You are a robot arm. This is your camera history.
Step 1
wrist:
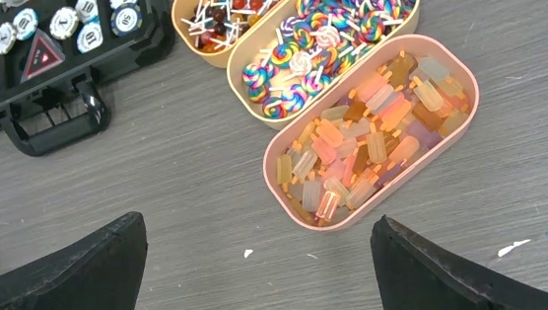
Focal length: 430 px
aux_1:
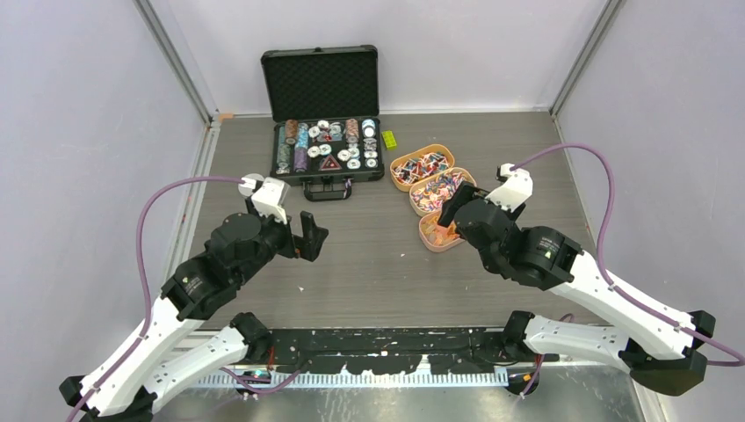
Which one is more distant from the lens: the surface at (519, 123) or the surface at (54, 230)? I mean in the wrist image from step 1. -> surface at (54, 230)
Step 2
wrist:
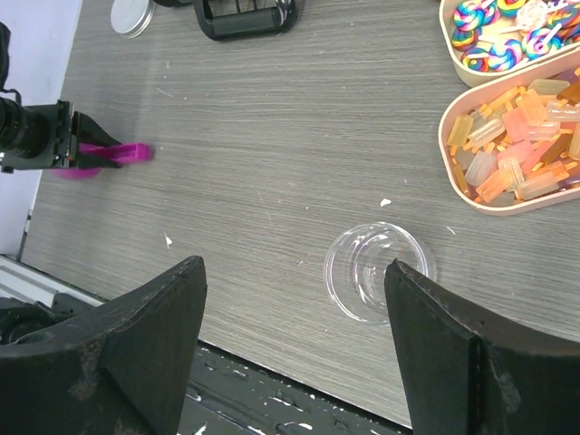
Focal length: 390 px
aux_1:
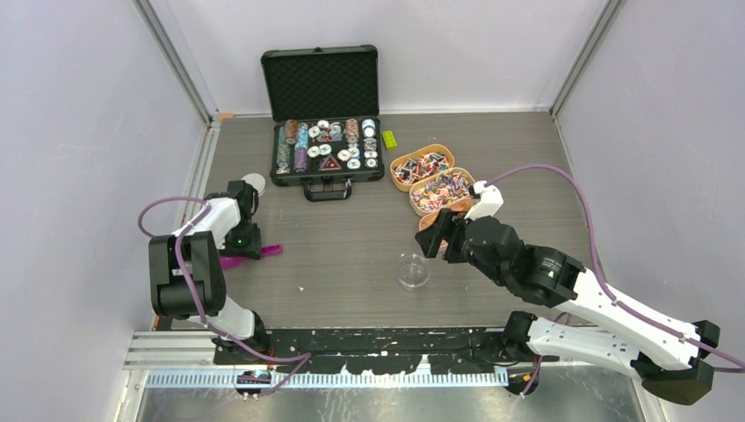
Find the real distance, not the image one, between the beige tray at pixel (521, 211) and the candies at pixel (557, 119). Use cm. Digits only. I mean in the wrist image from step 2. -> 7.4
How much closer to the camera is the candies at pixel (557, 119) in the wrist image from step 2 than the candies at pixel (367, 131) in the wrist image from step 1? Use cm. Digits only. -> 9.2
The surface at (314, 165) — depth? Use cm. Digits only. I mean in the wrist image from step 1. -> 39.5
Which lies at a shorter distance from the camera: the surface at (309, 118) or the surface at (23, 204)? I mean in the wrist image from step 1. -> surface at (309, 118)
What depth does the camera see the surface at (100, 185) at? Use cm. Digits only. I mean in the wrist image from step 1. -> 49.5
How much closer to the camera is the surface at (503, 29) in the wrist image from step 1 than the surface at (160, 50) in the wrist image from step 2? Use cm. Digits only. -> 17.0
